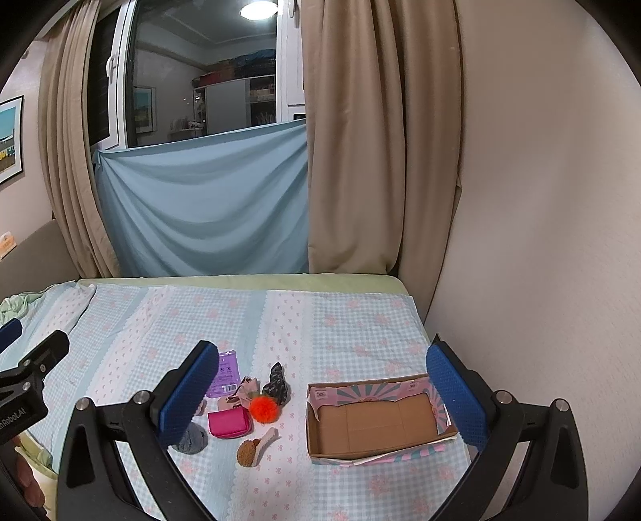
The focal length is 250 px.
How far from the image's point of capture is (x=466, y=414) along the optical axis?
6.5cm

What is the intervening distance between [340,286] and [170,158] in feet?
2.96

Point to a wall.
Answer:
(541, 240)

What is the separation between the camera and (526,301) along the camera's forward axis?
412 mm

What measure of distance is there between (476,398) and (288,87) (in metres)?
1.03

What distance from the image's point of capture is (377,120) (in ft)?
1.98

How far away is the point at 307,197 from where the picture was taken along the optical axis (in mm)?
976

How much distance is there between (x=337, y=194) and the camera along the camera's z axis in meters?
0.81

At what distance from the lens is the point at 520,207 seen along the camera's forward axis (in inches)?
16.60

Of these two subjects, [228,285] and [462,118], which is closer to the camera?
[462,118]

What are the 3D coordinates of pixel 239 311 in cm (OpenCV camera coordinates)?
(-26.4, 13.1, 77.1)

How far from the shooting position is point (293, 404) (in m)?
0.51

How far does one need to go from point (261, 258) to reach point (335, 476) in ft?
3.15

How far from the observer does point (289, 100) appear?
774 millimetres

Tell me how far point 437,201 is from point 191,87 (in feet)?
3.92

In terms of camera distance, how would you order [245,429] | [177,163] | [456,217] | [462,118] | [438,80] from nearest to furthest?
[245,429] → [438,80] → [462,118] → [456,217] → [177,163]

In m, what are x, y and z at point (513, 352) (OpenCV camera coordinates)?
(0.476, 0.198, 0.441)

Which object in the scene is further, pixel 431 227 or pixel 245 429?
pixel 431 227
